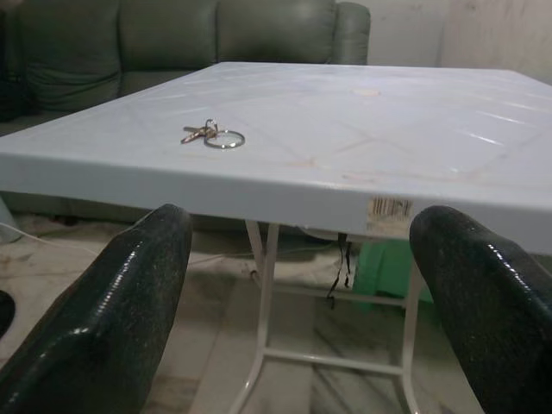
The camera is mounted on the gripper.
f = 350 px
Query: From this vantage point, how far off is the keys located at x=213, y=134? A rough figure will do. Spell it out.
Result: thirty-six centimetres
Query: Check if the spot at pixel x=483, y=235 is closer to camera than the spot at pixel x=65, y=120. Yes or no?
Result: yes
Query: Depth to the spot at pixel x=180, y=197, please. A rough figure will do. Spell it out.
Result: thirty centimetres
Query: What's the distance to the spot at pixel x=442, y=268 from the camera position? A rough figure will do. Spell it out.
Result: eight centimetres
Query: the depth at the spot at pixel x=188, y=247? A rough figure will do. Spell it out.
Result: ten centimetres
